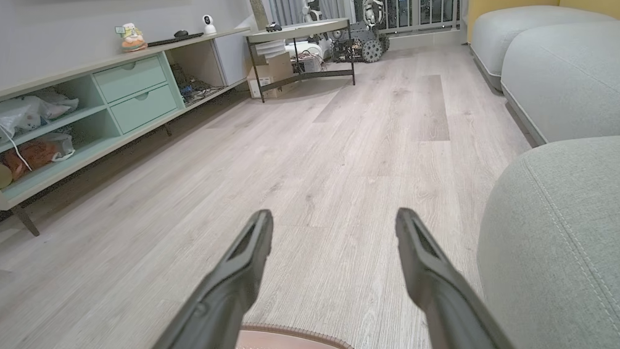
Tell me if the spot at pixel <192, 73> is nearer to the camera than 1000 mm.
No.
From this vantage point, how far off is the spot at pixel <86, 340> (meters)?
0.748 m.
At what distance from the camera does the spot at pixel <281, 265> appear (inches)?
32.8 in.
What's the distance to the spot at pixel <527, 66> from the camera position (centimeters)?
112.6 cm.
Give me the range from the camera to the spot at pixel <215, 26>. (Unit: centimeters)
283.2 cm.
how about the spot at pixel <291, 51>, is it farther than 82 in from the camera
Yes.
